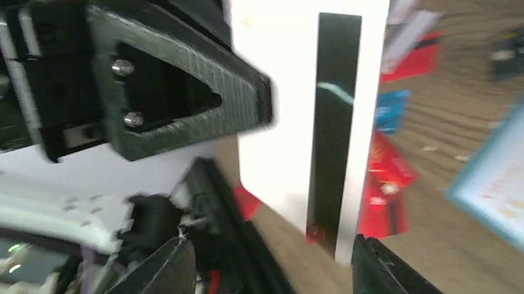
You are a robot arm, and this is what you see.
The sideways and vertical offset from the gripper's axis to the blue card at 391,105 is 13.0 centimetres right and 6.8 centimetres down.
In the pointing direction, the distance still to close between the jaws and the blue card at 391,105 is 29.4 centimetres.
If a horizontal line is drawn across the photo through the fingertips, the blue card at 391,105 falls above it.
